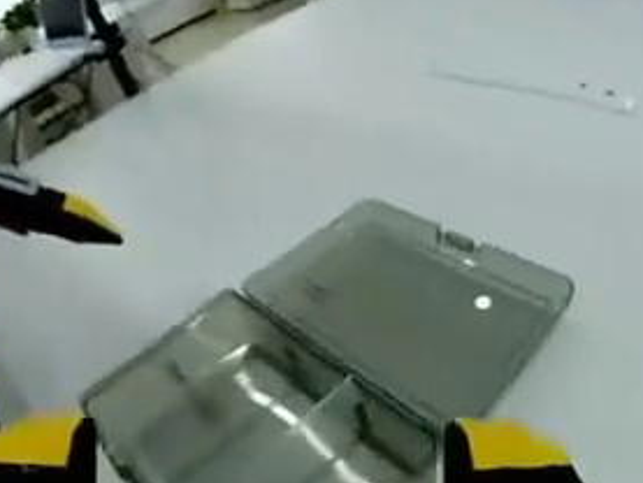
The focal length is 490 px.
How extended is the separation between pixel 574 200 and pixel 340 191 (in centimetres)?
19.3

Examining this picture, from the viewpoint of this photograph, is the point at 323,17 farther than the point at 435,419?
Yes

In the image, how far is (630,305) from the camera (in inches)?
9.88

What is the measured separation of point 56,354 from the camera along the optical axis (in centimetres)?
34.1

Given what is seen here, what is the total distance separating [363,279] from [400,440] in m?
0.108

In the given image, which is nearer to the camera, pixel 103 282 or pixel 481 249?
pixel 481 249

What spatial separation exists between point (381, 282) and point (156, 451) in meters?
0.167

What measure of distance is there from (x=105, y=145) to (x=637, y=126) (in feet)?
2.199

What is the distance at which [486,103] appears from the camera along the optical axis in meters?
0.468

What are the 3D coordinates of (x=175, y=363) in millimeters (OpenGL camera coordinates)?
(-84, -72, -273)

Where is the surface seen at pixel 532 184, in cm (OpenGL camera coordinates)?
(16.5, 4.2, -35.7)

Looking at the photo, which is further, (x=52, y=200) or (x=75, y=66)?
(x=75, y=66)

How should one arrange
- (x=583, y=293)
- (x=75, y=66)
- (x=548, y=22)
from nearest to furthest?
(x=583, y=293) < (x=548, y=22) < (x=75, y=66)

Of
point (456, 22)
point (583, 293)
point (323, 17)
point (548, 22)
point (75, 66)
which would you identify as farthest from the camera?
point (323, 17)

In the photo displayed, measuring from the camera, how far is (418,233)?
1.017 feet

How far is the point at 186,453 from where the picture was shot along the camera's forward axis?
253mm

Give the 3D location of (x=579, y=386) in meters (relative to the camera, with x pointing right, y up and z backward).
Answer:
(0.137, -0.078, -0.226)

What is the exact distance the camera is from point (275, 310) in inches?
11.17

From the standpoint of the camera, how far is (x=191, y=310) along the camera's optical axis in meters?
0.349

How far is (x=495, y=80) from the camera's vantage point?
49.9 centimetres

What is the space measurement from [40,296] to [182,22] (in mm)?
4910

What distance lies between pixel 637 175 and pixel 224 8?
520.0 cm

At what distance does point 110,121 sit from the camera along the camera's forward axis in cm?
74.0
